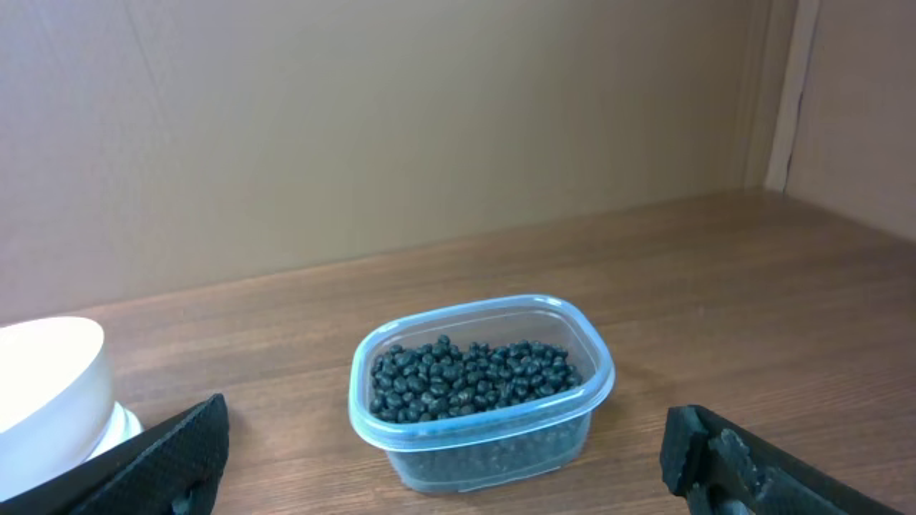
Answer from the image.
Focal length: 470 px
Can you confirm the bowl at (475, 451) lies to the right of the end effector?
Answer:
yep
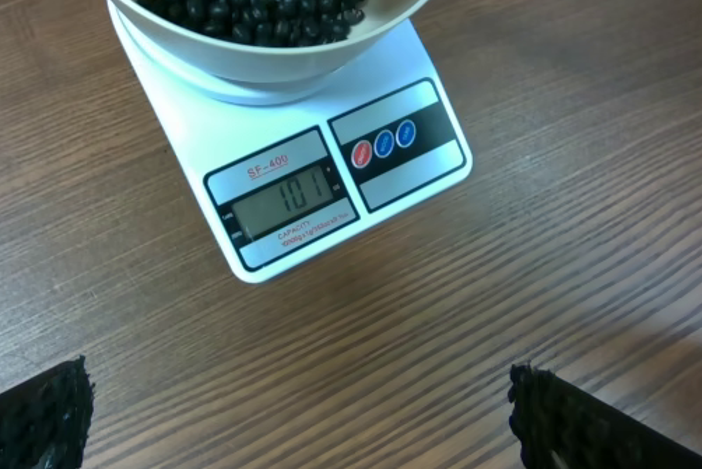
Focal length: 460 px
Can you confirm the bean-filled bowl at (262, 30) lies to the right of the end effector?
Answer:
nope
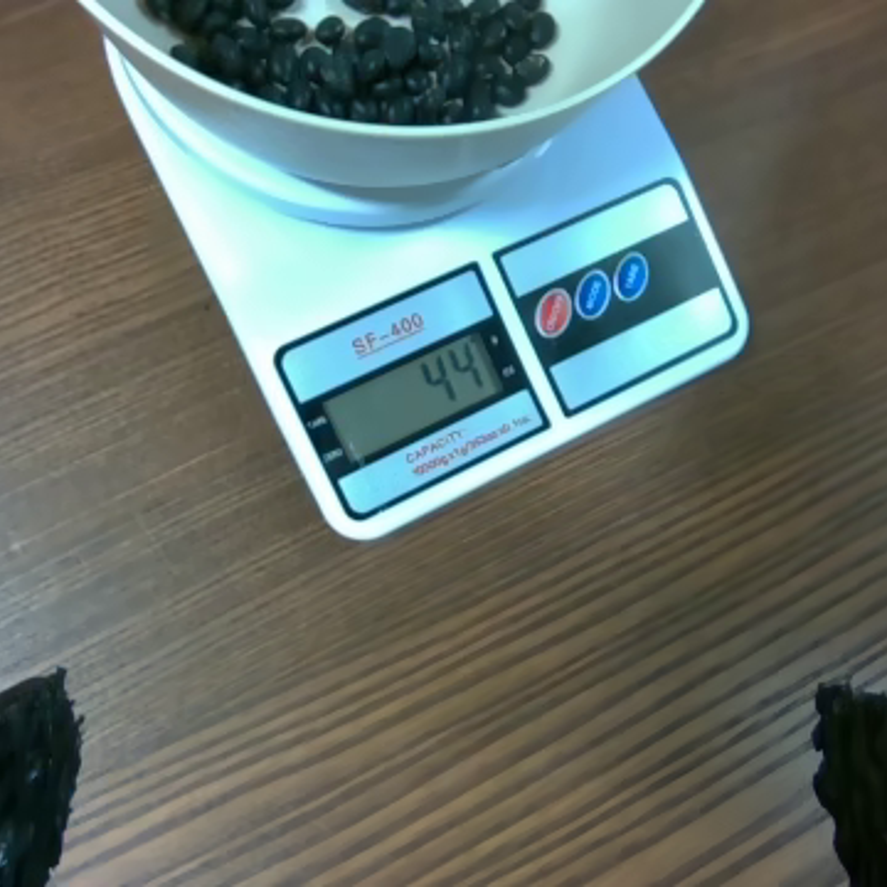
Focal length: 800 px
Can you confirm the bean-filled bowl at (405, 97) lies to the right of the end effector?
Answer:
nope
